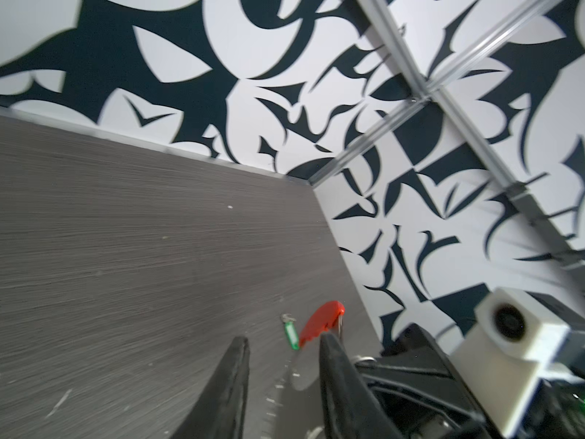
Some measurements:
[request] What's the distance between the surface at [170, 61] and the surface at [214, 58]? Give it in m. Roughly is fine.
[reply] 0.07
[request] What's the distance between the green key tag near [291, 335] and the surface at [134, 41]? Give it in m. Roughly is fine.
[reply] 0.52
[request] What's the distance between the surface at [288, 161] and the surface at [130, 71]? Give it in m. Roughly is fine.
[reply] 0.46
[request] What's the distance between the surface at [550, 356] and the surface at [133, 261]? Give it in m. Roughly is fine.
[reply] 0.41
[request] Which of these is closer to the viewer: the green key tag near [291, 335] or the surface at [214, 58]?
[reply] surface at [214, 58]
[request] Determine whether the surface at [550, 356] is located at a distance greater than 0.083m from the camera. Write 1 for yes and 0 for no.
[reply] 1
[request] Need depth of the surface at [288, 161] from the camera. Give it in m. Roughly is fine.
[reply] 0.75
